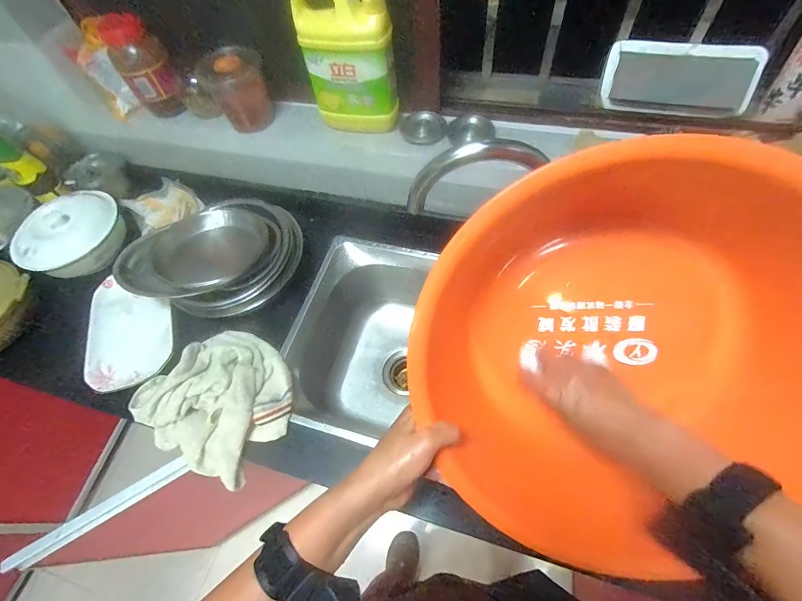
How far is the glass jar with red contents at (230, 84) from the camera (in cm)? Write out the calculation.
Edges: (212, 51), (270, 124)
Physical size ≈ 17.8 cm
Size in pixels = √((270 − 212)² + (124 − 51)²) = 93 px
Focal length ≈ 380 px
Depth = focal length × physical size ÷ size in pixels = 380 × 17.8 ÷ 93 = 72.7 cm
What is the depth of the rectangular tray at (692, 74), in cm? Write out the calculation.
Edges: (602, 75), (758, 83)
Physical size ≈ 27.2 cm
Size in pixels = √((758 − 602)² + (83 − 75)²) = 156 px
Depth = focal length × physical size ÷ size in pixels = 380 × 27.2 ÷ 156 = 66.3 cm
